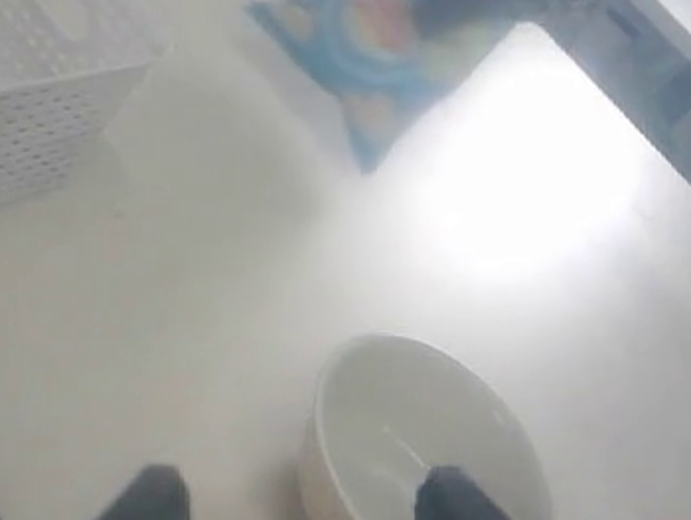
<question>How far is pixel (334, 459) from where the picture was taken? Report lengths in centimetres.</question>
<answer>43.9 centimetres</answer>
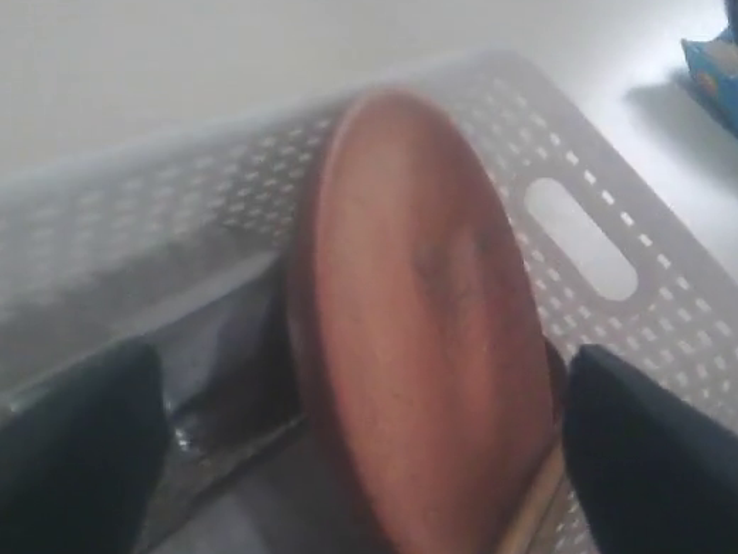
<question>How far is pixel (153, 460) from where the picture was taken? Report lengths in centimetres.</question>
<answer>11.6 centimetres</answer>
